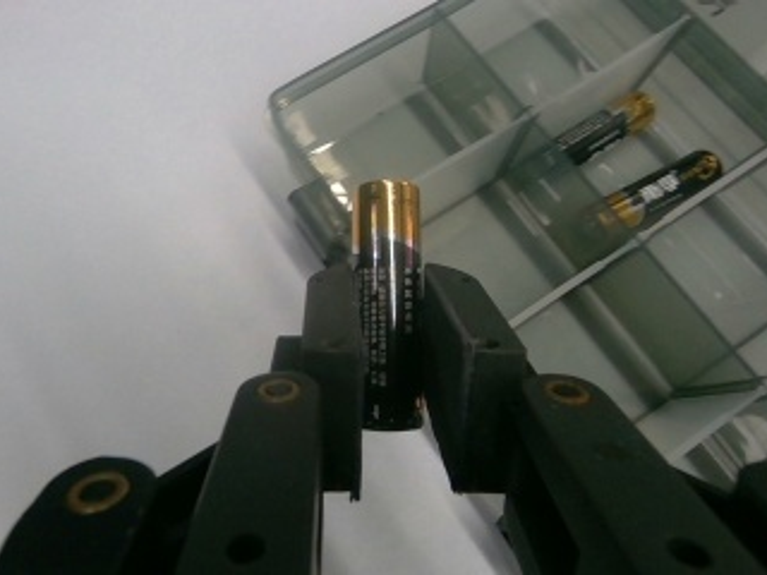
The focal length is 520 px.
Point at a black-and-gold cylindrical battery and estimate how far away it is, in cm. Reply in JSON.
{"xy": [384, 214], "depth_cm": 9.0}
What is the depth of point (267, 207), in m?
0.196
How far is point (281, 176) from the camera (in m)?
0.199
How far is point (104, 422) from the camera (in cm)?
17.7
